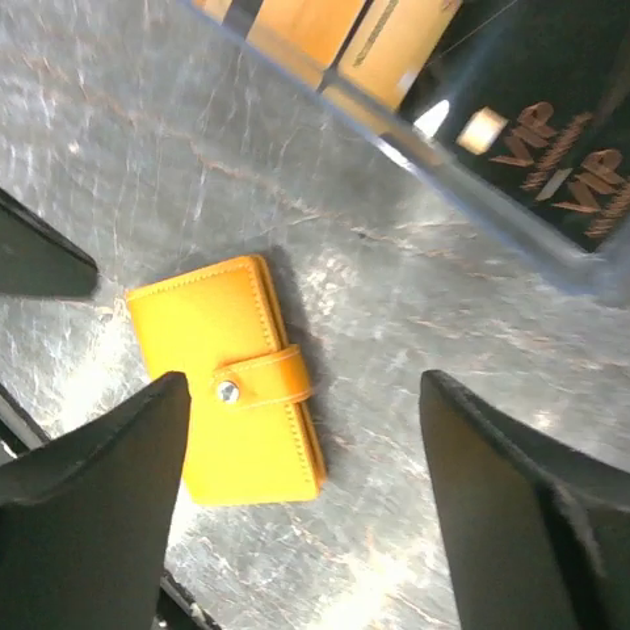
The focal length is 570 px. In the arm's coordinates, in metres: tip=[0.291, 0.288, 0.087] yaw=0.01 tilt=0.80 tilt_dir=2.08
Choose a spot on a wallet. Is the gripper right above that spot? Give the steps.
Wallet: pixel (206, 315)
Going straight down, the gripper lands at: (399, 324)
Gap right in the image: about -0.079 m
Gap up in the image: about 0.000 m
Image right, in the arm's axes = (cos(yaw), sin(yaw)) = (cos(0.01), sin(0.01)) = (1.000, 0.010)
Image up, in the arm's axes = (-sin(yaw), cos(yaw)) = (-0.010, 1.000)
Move = gap right * image right + gap up * image up = -0.079 * (1.000, 0.010) + 0.000 * (-0.010, 1.000) = (-0.079, -0.001) m
New position = tip + move = (0.291, 0.288) + (-0.079, -0.001) = (0.212, 0.287) m
Length of the move = sqrt((-0.079)^2 + (-0.001)^2) = 0.079 m
Lined up (within 0.02 m)? 0.079 >= 0.02, so no
